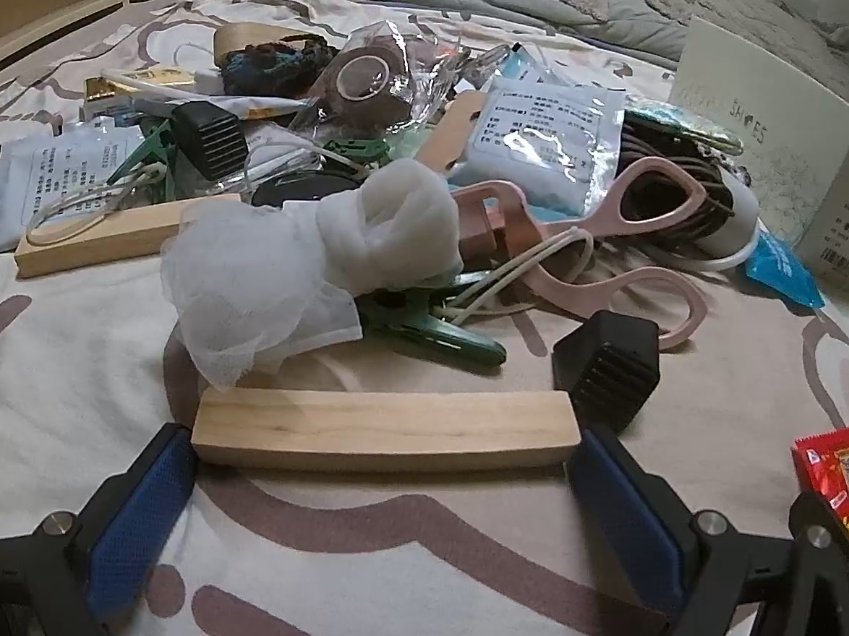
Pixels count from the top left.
Operator: Imagine walking toward the camera from a point far beyond both objects along its line of sight. Which would you reach second, the light wooden block seen at column 328, row 431 or the tape roll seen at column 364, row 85?
a) the tape roll b) the light wooden block
Robot: b
Operator: Suppose both were swapped for identical balls at the same spots. Which ball would appear larger, the tape roll or the light wooden block seen at column 328, row 431?
a) the light wooden block b) the tape roll
Robot: a
